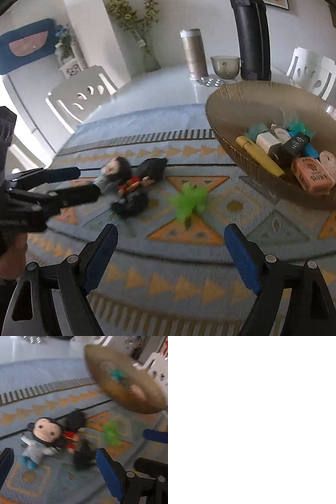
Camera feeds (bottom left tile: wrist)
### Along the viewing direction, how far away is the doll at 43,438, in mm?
131 millimeters

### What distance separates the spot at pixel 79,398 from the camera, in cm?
24.4 centimeters

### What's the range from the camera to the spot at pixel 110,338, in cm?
61.3 centimeters

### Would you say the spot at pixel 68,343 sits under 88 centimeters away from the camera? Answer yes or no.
yes

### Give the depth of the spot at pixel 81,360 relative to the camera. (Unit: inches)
14.5 inches

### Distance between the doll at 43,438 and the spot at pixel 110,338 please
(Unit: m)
0.739 meters

